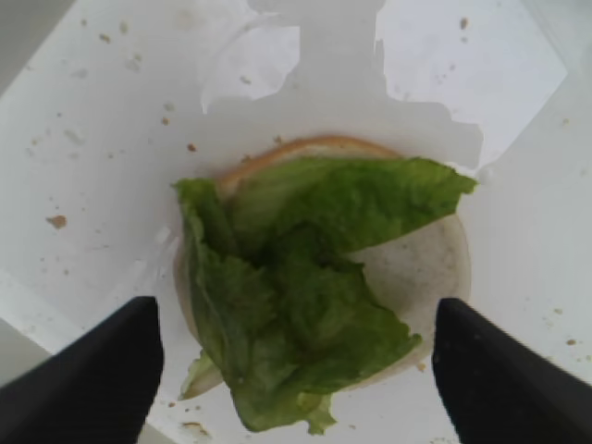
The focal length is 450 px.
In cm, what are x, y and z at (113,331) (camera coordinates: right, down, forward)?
(-3.9, 2.6, 9.6)

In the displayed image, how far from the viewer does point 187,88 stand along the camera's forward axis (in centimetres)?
13.2

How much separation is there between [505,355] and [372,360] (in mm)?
54

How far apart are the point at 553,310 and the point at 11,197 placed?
189 mm

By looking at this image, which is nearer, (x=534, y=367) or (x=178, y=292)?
(x=534, y=367)

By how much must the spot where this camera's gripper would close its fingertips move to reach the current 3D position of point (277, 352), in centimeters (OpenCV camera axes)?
(-0.6, 1.0, 1.4)

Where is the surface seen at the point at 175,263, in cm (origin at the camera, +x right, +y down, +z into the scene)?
(-4.1, 1.8, 15.0)

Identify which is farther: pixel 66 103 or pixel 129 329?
pixel 66 103

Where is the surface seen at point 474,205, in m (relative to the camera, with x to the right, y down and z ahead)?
(0.055, -0.001, 0.143)

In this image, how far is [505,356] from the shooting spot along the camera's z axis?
0.087 m

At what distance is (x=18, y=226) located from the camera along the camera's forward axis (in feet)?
0.515

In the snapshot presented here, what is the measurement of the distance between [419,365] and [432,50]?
11.5 centimetres

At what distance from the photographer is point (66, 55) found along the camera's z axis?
5.15 inches

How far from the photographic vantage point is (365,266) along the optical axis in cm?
13.9

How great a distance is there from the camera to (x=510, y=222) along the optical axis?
0.474 feet

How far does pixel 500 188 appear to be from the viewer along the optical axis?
0.459 ft

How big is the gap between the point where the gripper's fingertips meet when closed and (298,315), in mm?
20

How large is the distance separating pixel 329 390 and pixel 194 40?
4.30 inches

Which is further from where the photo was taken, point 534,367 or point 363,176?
point 363,176

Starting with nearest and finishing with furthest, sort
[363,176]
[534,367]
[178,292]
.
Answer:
[534,367], [363,176], [178,292]

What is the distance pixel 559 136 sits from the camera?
132mm

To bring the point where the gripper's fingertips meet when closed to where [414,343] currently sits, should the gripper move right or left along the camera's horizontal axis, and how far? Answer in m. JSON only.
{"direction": "right", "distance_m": 0.034}

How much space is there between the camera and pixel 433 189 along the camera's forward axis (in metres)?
0.118

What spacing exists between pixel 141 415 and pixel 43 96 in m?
0.096

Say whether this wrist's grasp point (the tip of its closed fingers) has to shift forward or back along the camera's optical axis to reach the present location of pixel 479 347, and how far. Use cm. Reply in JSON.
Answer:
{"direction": "back", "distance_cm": 2.7}

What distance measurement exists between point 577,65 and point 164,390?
0.186 m

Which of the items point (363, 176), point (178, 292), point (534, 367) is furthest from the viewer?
point (178, 292)
